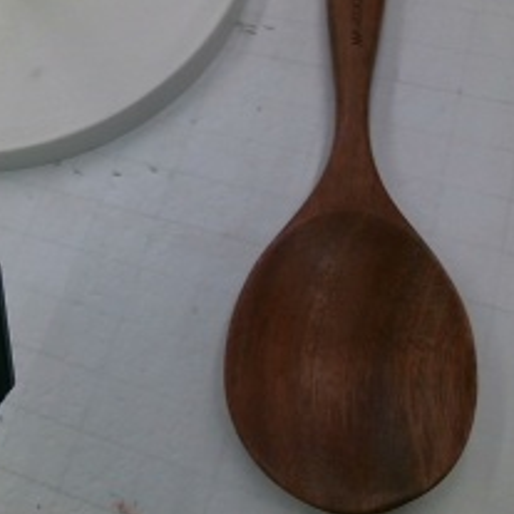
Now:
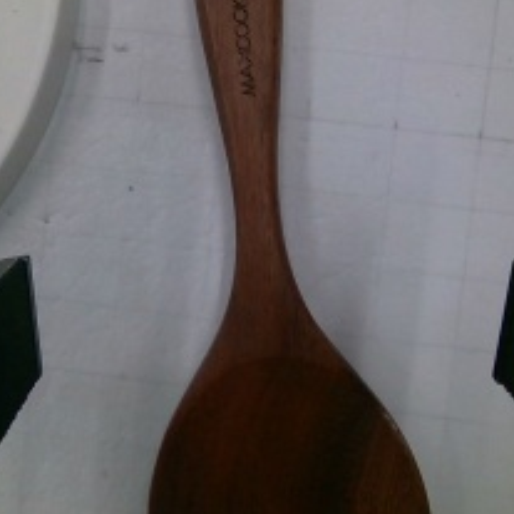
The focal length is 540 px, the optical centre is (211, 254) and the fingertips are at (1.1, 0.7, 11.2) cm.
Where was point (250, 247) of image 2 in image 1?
[345, 134]
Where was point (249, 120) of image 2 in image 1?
[354, 59]
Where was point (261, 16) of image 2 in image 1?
[370, 4]
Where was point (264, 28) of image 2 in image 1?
[371, 11]
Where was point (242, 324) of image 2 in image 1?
[330, 183]
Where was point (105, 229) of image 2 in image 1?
[235, 132]
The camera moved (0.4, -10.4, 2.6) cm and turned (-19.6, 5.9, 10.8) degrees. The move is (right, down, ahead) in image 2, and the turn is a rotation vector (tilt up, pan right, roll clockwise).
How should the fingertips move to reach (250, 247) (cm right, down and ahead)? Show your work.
Same point in image 1: (345, 134)
Lens distortion: small
With the camera's turn undone = (345, 134) rotated by (19.6, -5.9, -10.8) degrees = (256, -102)
Parallax in y = -102 − 247 = -349 px
Pixels from centre = -102 − 254 = -356 px
Depth = (focal length × move down − pixels from centre × move ahead) ÷ parallax = (540 × (-10.4) − (-356) × 2.6) ÷ (-349) = (-5616 − (-925.6)) ÷ (-349) = -4690.4 ÷ (-349) = 13.4 cm
Right of the camera = (x − centre x) × depth ÷ focal length = (250 − 211) × 13.4 ÷ 540 = 1.0 cm
Down from the camera = (y − centre y) × depth ÷ focal length = (247 − 254) × 13.4 ÷ 540 = -0.2 cm
Offset = (right, down, depth) − fingertips = (1.0, -0.2, 13.4) − (1.1, 0.7, 11.2) = (-0.1, -0.9, 2.2) cm
Between the fingers? no
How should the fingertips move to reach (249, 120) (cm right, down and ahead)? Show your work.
Same point in image 1: (354, 59)
Lens distortion: small
With the camera's turn undone = (354, 59) rotated by (19.6, -5.9, -10.8) degrees = (254, -207)
Parallax in y = -207 − 120 = -327 px
Pixels from centre = -207 − 254 = -461 px
Depth = (focal length × move down − pixels from centre × move ahead) ÷ parallax = (540 × (-10.4) − (-461) × 2.6) ÷ (-327) = (-5616 − (-1198.6)) ÷ (-327) = -4417.4 ÷ (-327) = 13.5 cm
Right of the camera = (x − centre x) × depth ÷ focal length = (249 − 211) × 13.5 ÷ 540 = 0.9 cm
Down from the camera = (y − centre y) × depth ÷ focal length = (120 − 254) × 13.5 ÷ 540 = -3.4 cm
Offset = (right, down, depth) − fingertips = (0.9, -3.4, 13.5) − (1.1, 0.7, 11.2) = (-0.2, -4.1, 2.3) cm
Between the fingers? no
